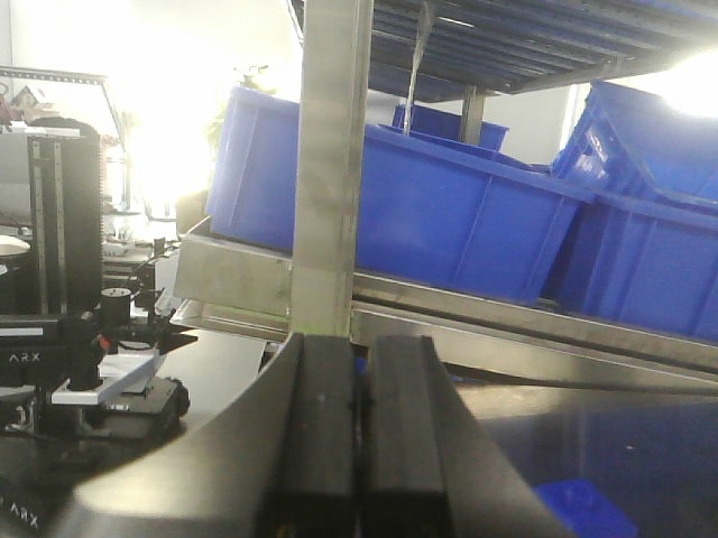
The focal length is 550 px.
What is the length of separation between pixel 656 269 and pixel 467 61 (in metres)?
0.702

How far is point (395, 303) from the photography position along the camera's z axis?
0.619 m

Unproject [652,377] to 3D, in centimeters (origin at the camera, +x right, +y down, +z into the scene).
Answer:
(33.7, 14.5, 61.6)

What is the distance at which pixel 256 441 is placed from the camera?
0.255 ft

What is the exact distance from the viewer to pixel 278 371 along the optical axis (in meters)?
0.099

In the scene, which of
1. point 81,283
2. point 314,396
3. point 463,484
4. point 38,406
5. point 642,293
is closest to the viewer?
point 463,484

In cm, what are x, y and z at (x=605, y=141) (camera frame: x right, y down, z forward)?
(36.4, -14.4, 78.3)

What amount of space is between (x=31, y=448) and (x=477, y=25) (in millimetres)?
1331

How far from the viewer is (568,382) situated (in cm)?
61.0

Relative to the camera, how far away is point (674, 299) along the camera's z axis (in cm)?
66.9

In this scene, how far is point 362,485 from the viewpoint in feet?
0.246

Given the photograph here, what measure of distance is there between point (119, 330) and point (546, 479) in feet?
3.068

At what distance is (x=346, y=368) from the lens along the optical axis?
101 millimetres

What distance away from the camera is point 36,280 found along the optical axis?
3.873ft

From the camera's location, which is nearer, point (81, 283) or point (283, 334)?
point (283, 334)

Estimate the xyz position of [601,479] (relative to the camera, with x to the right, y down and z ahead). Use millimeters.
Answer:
(205, 186, 447)

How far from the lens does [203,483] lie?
6.5 cm

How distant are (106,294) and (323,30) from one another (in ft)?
2.755

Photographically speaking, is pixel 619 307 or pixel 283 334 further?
pixel 619 307

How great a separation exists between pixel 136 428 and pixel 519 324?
1.109 m

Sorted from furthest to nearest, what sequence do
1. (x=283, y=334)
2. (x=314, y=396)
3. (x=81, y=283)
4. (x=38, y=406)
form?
(x=38, y=406)
(x=81, y=283)
(x=283, y=334)
(x=314, y=396)

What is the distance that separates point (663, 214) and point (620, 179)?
9.5cm

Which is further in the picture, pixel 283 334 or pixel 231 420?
pixel 283 334
